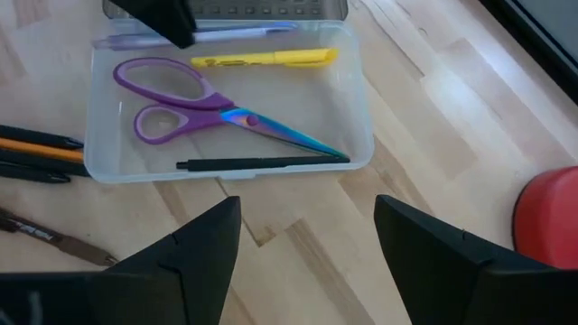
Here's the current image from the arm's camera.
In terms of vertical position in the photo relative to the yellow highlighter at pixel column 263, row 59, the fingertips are further down.
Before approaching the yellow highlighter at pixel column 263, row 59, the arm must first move 3.4 cm to the left and 5.0 cm up.
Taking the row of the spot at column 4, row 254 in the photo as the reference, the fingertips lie above it.
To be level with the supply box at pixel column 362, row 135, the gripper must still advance 14.5 cm.
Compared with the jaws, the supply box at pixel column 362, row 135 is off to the right.
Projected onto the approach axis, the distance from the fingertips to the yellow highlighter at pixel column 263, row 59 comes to 18.7 cm.
